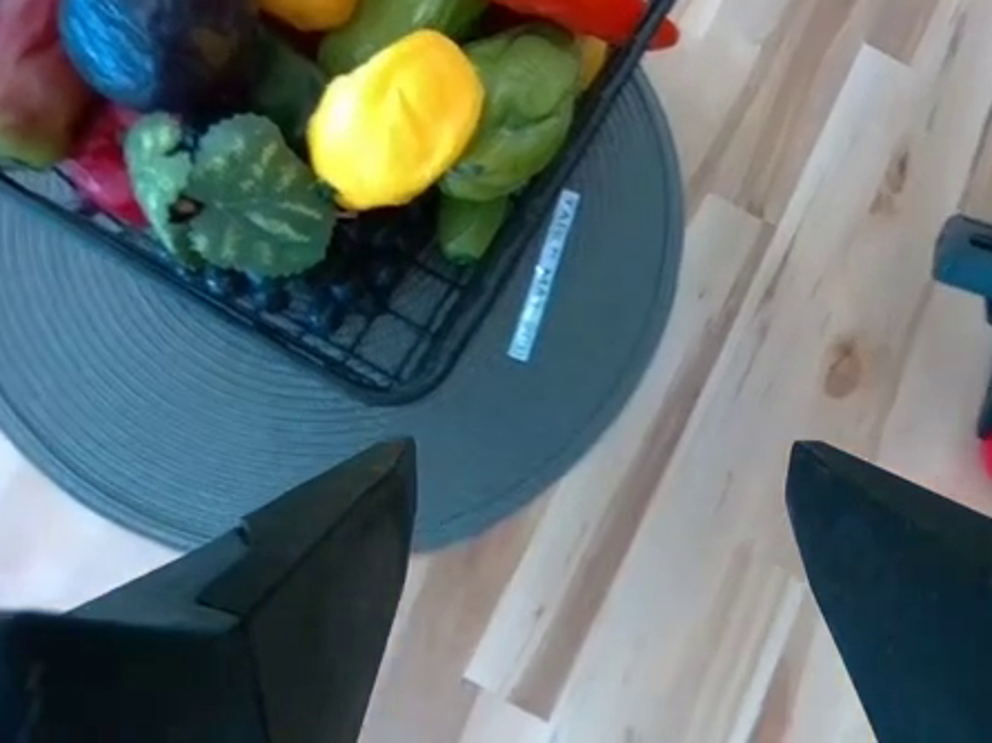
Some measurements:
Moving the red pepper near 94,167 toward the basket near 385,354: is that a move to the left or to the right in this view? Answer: right
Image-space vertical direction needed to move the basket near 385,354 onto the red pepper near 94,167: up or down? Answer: up
